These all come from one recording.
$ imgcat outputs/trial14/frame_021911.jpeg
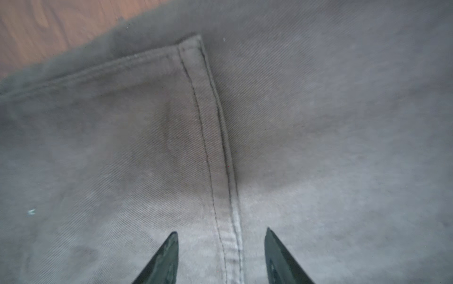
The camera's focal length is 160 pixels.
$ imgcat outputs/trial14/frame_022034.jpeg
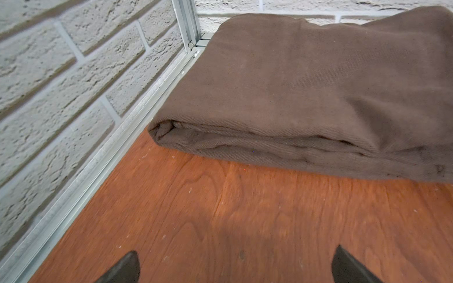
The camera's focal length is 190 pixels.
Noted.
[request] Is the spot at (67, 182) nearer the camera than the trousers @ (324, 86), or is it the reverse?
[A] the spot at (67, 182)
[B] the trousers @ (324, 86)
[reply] B
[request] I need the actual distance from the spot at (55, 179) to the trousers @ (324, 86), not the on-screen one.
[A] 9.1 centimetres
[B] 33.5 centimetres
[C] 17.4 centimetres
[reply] B
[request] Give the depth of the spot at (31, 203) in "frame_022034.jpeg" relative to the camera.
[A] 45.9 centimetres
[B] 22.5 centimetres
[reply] B
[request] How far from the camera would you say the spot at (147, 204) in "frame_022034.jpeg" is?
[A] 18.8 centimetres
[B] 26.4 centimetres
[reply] A
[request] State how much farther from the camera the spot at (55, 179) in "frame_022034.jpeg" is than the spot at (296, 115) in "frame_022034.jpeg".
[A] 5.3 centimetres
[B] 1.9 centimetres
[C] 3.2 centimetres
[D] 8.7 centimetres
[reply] A
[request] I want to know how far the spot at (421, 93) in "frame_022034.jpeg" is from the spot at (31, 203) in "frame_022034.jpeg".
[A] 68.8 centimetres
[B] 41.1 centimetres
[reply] B
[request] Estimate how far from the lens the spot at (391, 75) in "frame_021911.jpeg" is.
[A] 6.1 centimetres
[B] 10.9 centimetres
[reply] B
